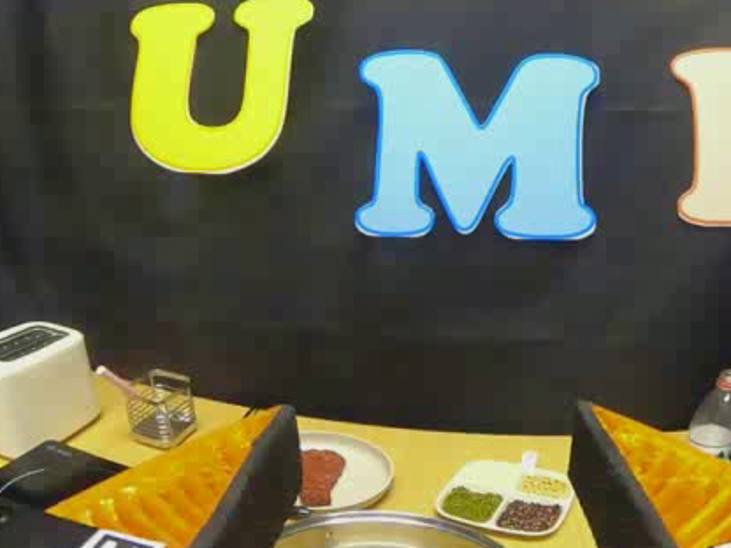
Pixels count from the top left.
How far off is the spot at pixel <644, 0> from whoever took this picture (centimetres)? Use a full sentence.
The spot at pixel <644, 0> is at a depth of 67.4 centimeters.
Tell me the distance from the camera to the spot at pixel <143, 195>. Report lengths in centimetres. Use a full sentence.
The spot at pixel <143, 195> appears at a camera distance of 88.6 centimeters.
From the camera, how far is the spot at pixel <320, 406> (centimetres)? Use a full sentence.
The camera sees the spot at pixel <320, 406> at a depth of 91.9 centimeters.
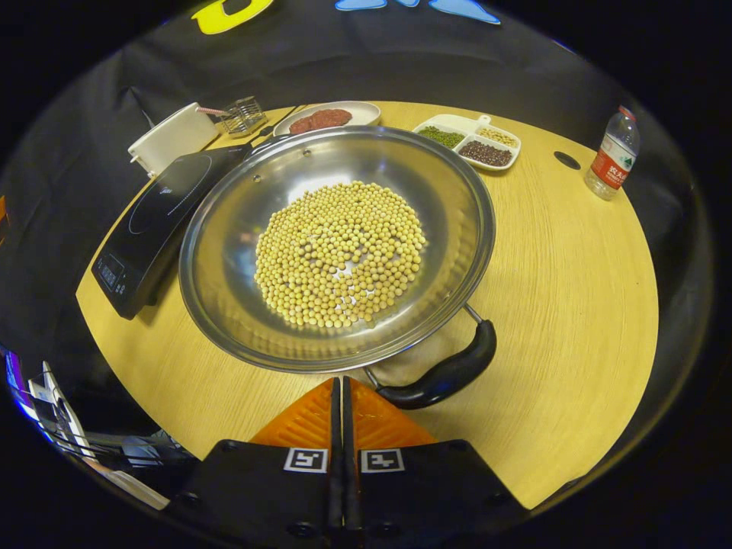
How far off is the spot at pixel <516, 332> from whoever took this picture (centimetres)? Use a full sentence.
The spot at pixel <516, 332> is at a depth of 17.8 centimeters.
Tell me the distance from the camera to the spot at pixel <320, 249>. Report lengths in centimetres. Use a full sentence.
The spot at pixel <320, 249> appears at a camera distance of 22.3 centimeters.
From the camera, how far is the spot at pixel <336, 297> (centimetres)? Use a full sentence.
The camera sees the spot at pixel <336, 297> at a depth of 20.1 centimeters.
